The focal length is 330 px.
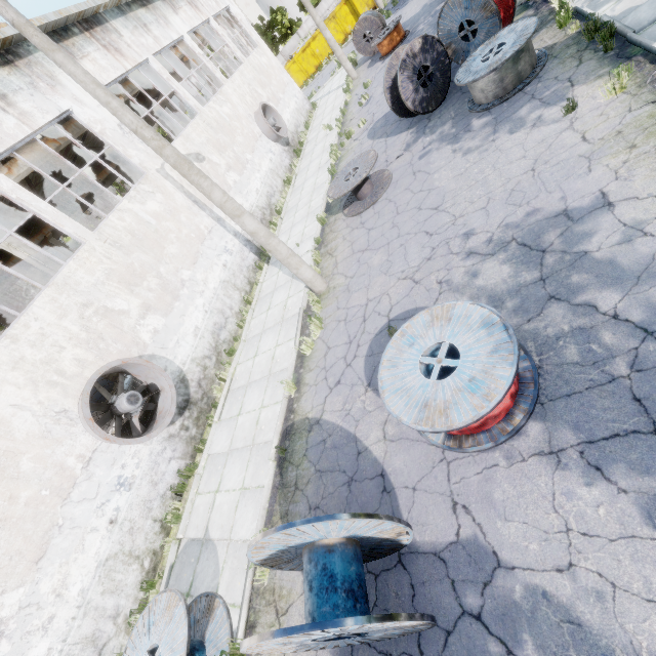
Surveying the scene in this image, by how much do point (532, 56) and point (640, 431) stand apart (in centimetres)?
954

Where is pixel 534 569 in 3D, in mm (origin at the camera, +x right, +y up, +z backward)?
(2252, -2632, -3576)

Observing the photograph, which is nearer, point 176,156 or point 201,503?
point 176,156

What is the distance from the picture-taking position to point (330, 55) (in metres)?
34.3

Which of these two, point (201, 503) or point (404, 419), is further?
point (201, 503)

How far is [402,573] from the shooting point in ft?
14.5

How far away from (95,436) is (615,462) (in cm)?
987

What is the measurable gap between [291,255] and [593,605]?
27.2ft

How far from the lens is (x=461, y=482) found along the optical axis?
14.8ft

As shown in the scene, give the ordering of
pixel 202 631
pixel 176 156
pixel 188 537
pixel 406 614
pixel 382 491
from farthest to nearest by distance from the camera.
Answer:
1. pixel 188 537
2. pixel 176 156
3. pixel 202 631
4. pixel 382 491
5. pixel 406 614

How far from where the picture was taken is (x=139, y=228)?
35.9 feet

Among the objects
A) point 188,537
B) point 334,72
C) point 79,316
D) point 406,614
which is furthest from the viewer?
point 334,72

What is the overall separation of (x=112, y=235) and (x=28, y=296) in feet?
118

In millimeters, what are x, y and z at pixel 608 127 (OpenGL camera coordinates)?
(5145, 3678, -6020)

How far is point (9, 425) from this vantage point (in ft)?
22.9

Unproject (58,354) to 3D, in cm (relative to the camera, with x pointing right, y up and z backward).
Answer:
(-662, -64, -807)

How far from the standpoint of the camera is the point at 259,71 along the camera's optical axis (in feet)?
70.6

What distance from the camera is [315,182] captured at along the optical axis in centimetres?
1593

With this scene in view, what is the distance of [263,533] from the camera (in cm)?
363

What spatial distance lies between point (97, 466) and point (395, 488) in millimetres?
7185

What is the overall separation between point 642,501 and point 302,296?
27.7 feet

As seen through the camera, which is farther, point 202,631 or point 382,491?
point 202,631

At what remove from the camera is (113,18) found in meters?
13.3
